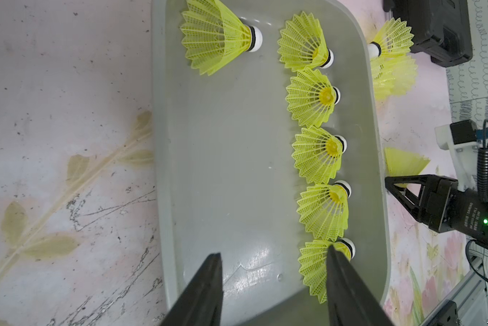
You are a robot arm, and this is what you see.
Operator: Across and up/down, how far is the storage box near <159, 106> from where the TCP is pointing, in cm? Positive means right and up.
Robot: (-7.7, 2.8)
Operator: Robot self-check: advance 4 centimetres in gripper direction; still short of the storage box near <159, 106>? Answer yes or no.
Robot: Yes.
